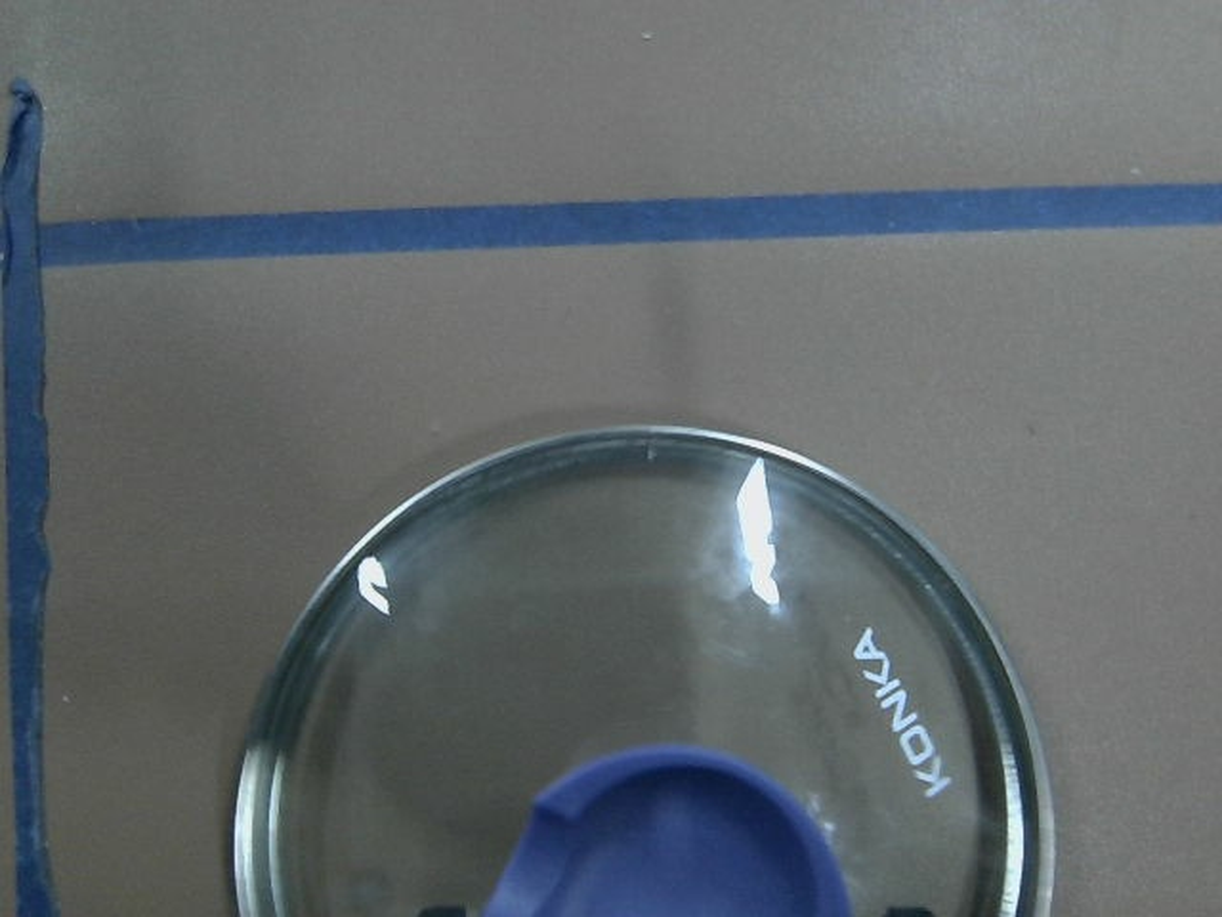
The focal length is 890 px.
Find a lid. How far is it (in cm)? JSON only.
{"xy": [600, 593], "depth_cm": 19.8}
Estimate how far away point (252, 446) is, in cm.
20.0
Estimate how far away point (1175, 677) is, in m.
0.204
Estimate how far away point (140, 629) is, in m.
0.198
